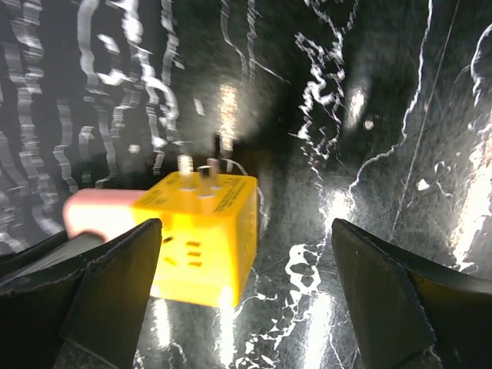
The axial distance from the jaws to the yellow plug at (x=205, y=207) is 0.9 centimetres.
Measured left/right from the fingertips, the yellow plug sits 2.0 centimetres left.
